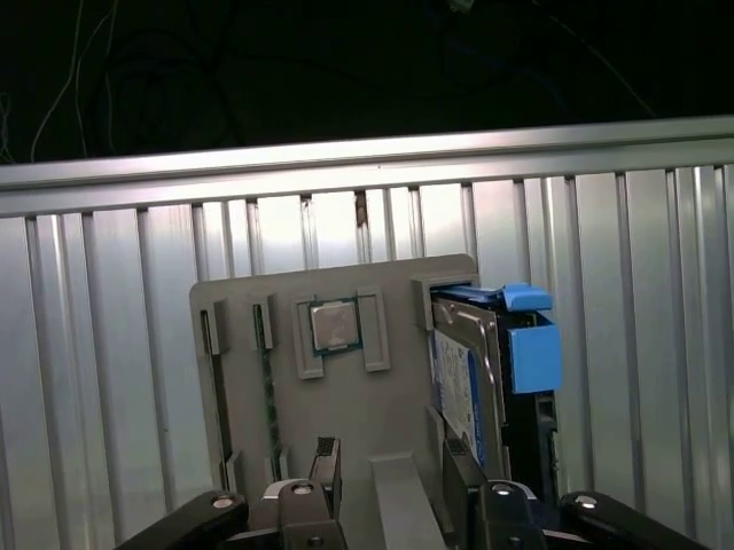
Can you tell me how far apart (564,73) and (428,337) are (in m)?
1.145

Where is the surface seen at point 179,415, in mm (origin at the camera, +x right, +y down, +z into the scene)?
(-139, 100, 335)

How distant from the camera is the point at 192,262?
1.089 ft

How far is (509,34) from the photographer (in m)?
1.172

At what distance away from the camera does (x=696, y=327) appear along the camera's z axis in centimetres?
35.0

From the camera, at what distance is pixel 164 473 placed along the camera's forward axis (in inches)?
13.21

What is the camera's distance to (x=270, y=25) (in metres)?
1.143

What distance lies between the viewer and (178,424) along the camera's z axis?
33.5 centimetres

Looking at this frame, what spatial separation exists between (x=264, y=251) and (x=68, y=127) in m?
1.122

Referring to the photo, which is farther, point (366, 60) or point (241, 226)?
point (366, 60)

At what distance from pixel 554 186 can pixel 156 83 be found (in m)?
1.133

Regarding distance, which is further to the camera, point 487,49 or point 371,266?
point 487,49

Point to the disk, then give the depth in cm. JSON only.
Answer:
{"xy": [462, 387], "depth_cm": 24.2}

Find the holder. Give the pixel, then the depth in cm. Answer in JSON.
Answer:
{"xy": [343, 401], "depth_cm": 33.1}

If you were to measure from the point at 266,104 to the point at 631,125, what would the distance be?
0.986 m

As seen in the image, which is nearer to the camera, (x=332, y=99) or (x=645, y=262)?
(x=645, y=262)

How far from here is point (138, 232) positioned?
330 mm

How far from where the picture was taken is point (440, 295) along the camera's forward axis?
0.950ft

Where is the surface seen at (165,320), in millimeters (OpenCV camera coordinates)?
(-148, 29, 332)
